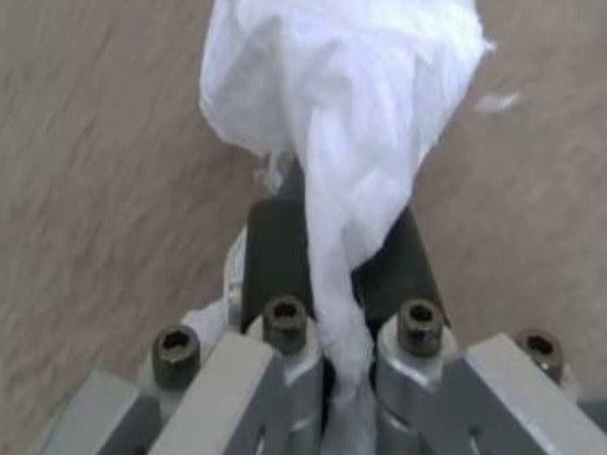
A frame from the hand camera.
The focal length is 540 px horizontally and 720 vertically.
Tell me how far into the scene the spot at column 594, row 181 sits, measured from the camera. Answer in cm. About 18.2 centimeters.
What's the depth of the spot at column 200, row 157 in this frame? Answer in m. About 0.165 meters.
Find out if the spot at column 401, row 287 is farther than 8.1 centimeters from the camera Yes.
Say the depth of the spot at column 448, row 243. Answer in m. About 0.167 meters.
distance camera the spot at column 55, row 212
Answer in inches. About 6.1 inches.
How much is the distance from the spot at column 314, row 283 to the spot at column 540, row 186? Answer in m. About 0.105 meters.
